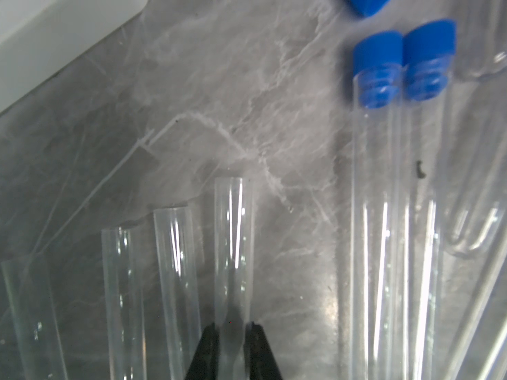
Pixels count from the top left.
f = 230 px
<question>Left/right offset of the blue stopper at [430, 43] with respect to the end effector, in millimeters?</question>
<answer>right 64</answer>
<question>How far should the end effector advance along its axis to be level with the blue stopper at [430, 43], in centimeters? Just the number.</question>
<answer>2.9</answer>
